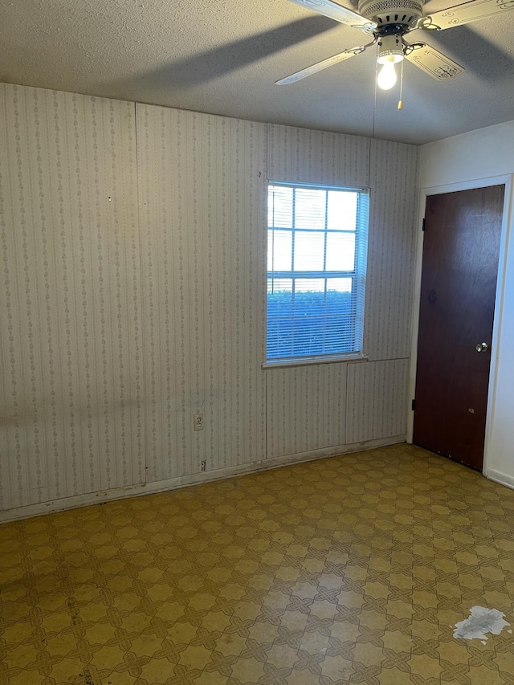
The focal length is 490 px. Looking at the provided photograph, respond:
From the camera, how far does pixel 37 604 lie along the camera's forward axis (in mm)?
2242

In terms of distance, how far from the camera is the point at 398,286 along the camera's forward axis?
4.16 metres

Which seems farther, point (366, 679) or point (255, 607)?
point (255, 607)

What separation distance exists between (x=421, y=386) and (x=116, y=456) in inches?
101

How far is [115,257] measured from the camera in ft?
10.1

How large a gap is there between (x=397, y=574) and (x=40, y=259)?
2607 millimetres

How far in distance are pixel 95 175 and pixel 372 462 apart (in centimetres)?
291

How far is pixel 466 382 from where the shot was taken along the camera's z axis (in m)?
3.80

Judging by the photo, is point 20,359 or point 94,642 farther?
point 20,359

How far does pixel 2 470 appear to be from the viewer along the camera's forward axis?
2920mm

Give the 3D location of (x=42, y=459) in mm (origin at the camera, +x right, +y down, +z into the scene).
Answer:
(-1320, 720, 3016)

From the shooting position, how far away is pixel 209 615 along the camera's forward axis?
85.7 inches

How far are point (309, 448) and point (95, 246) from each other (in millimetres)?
2247

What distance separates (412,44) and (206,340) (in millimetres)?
2185

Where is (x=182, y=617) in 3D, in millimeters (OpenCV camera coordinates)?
(-327, 1212, 2160)

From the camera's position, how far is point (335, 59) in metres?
1.78

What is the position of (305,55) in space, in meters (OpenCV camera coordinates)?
(0.23, -1.33, 2.27)

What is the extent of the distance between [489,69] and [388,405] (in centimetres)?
267

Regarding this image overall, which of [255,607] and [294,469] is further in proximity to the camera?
[294,469]

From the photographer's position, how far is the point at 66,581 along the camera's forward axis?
240 cm

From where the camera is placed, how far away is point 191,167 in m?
3.24

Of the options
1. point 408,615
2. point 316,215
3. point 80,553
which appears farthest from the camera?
point 316,215

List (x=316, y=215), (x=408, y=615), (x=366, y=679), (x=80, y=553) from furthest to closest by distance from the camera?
(x=316, y=215) > (x=80, y=553) > (x=408, y=615) > (x=366, y=679)
